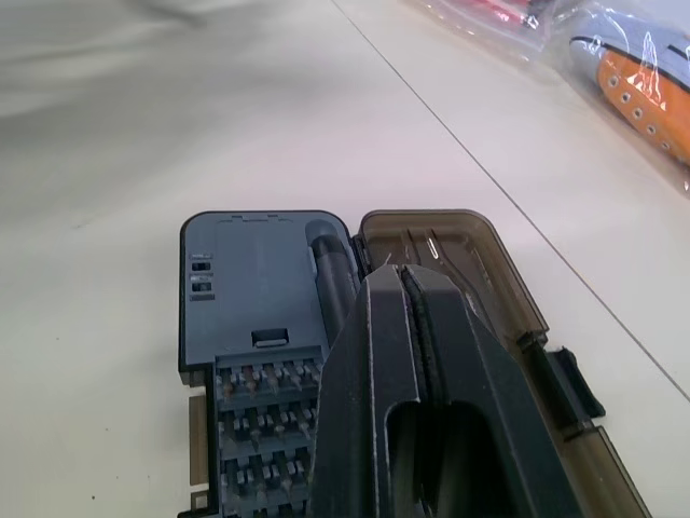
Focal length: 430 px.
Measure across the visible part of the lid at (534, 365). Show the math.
Actual size ≈ 15.7 cm
Edges: (394, 212), (621, 461)
Apparent size = √((621 − 394)² + (461 − 212)²) = 337 px
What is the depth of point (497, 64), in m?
0.441
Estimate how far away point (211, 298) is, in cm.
17.7
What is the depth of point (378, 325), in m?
0.068
